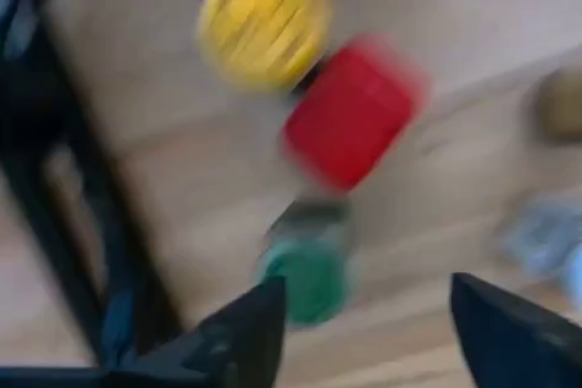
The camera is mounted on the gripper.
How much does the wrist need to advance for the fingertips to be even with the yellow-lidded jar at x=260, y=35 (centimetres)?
Something like 8.8 cm.
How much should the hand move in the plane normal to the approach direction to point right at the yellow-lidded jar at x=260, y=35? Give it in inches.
Shift 1.5 in left and 2.9 in up.
